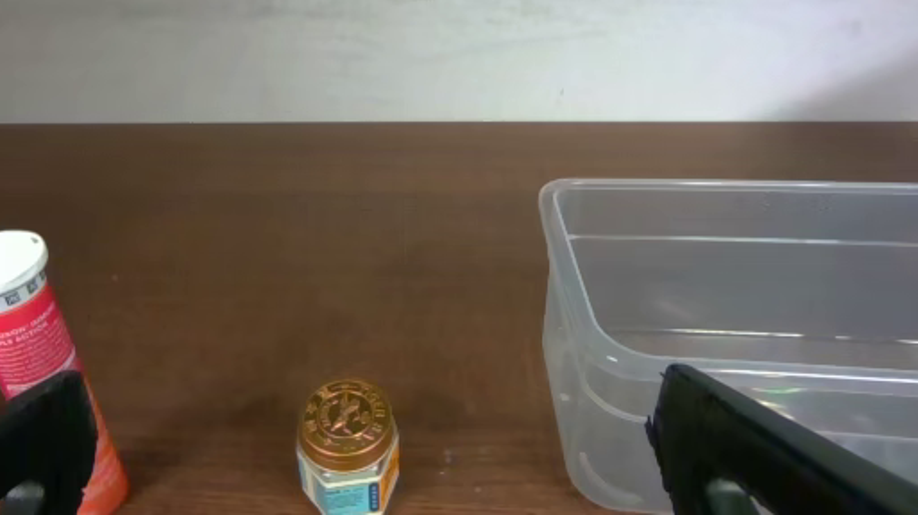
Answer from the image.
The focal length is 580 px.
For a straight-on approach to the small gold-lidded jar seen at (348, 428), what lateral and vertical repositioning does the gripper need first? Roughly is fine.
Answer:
Left 1 cm, then down 12 cm.
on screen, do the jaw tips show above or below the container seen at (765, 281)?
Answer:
Below.
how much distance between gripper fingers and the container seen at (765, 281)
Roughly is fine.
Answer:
31 cm.
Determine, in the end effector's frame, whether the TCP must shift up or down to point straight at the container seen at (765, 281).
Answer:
Down.
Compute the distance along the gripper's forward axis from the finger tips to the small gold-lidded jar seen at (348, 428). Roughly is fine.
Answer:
10 cm.
